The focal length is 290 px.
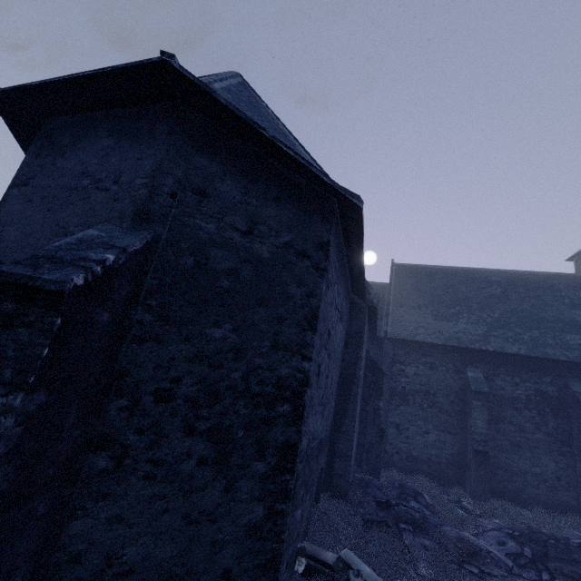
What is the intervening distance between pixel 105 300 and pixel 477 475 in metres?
16.1

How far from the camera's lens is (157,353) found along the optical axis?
3.76 metres

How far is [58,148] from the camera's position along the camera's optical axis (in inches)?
193

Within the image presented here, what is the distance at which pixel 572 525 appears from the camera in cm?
1106

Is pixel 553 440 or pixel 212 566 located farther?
pixel 553 440

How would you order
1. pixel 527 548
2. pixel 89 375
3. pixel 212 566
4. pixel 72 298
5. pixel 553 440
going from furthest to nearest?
pixel 553 440 → pixel 527 548 → pixel 212 566 → pixel 89 375 → pixel 72 298

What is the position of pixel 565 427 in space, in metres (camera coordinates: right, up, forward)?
(12.67, -6.30, 13.40)

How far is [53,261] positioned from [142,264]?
1.06m

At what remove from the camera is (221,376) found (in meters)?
4.17

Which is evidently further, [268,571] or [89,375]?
[268,571]

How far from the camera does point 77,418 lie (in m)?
3.08

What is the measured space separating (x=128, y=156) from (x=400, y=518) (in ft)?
34.3

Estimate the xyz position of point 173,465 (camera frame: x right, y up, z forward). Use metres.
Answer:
(-1.47, -2.21, 3.67)

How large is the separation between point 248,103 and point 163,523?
7.71 metres

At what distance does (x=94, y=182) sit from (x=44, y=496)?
3.95m

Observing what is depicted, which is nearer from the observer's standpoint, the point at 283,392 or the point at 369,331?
the point at 283,392

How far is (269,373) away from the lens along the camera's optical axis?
460 cm

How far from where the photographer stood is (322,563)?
5410 millimetres

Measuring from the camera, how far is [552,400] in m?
13.8

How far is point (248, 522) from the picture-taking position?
13.3 feet

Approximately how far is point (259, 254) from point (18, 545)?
13.5ft

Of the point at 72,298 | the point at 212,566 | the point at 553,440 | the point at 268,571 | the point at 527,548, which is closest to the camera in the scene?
the point at 72,298

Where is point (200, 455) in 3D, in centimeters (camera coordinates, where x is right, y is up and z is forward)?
(-120, -219, 386)
